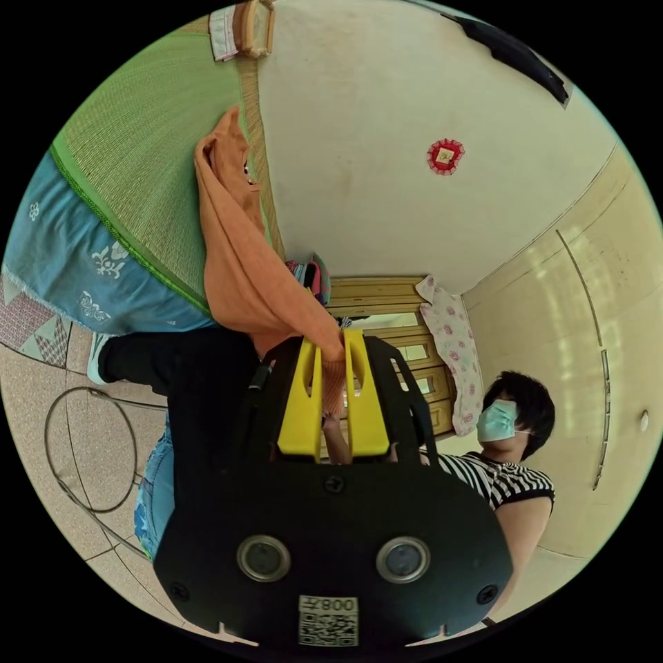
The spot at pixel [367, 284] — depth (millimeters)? 2362mm.
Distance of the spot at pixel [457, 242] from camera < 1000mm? No.
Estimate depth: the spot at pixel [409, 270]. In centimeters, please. 235.6cm.
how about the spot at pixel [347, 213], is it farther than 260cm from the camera No.
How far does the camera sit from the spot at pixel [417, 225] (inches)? 63.9in.
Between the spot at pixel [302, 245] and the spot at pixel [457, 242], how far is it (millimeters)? 1734mm.
